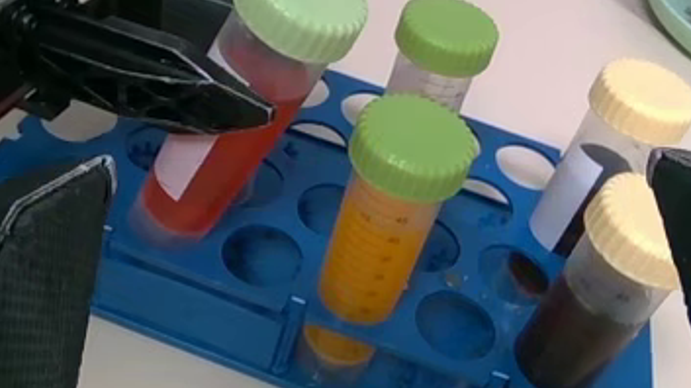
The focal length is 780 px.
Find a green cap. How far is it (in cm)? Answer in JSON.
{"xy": [414, 151], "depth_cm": 21.0}
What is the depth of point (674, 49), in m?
0.52
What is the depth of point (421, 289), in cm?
26.6
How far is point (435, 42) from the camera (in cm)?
25.3
